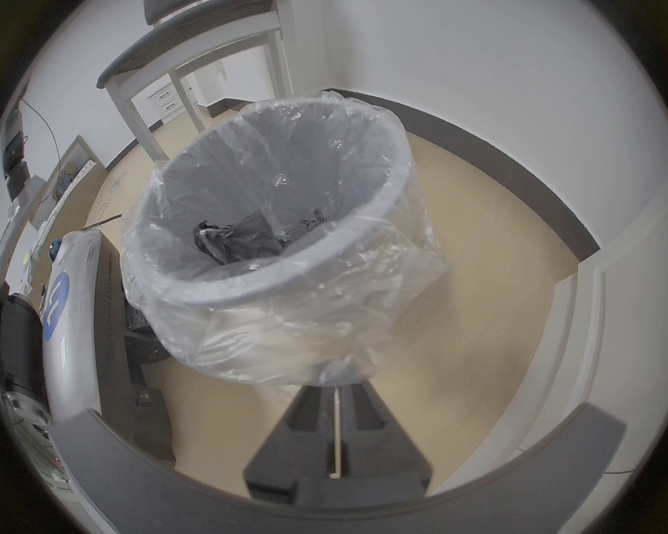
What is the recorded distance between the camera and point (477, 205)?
0.38m

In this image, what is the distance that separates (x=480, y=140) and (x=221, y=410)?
902 millimetres

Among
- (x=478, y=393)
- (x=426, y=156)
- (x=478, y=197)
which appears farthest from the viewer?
(x=426, y=156)

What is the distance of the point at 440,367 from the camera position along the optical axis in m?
0.24

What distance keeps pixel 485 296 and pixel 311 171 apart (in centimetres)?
37.1

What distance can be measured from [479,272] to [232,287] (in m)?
0.41

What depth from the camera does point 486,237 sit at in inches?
13.20

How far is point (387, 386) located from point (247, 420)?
0.24m

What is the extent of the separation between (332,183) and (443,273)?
259 mm

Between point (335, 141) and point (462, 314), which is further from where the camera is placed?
point (462, 314)

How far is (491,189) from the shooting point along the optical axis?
0.40 meters

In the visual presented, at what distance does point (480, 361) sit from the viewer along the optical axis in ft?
0.77

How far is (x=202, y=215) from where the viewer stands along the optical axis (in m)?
0.17

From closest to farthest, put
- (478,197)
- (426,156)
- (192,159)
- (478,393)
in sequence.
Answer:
(192,159) < (478,393) < (478,197) < (426,156)

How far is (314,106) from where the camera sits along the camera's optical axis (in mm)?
149

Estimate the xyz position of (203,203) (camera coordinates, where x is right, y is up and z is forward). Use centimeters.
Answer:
(-15.1, 7.4, 17.2)

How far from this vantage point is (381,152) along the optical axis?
0.399ft

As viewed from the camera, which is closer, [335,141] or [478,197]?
[335,141]

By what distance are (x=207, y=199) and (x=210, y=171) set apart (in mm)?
34

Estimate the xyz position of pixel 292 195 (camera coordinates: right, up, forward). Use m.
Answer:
(-0.058, 0.097, 0.230)

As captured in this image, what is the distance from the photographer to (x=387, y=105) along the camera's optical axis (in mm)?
513

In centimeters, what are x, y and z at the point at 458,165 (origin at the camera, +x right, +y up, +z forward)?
(38.5, 31.9, 44.8)

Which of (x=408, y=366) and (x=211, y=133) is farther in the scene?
(x=408, y=366)
